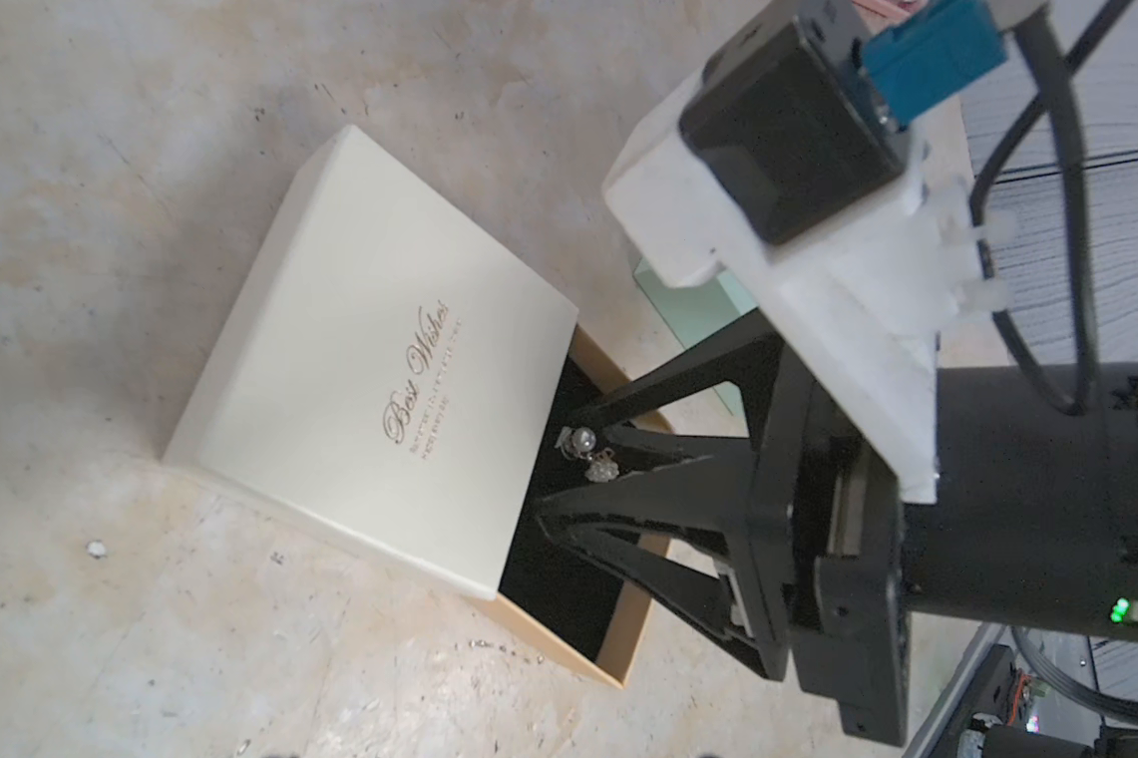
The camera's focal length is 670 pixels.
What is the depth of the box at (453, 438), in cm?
18.9
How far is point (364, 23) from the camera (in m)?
0.221
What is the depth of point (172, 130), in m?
0.182
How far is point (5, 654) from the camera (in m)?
0.152
